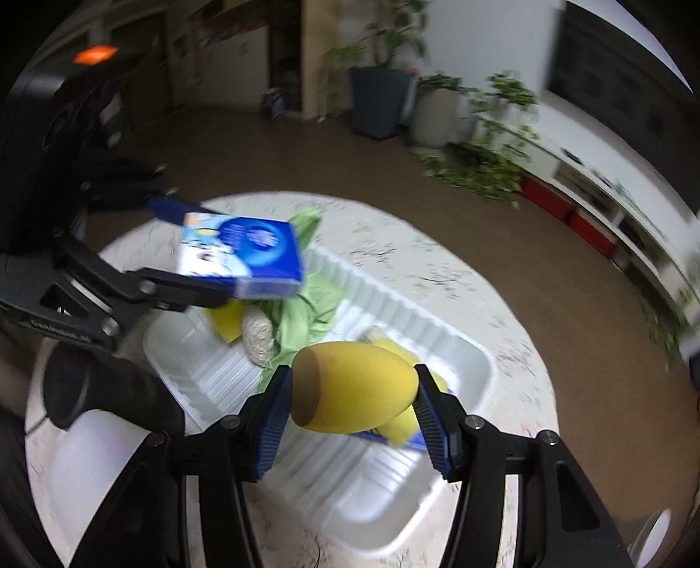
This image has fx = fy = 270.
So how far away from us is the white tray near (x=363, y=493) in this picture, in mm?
166mm or so.
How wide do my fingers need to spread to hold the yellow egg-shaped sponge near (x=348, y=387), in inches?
Somewhere near 2.0in.
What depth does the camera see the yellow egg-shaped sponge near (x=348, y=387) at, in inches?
3.6in, roughly.
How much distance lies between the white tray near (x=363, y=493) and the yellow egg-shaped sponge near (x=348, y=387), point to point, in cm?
13.6cm or so.
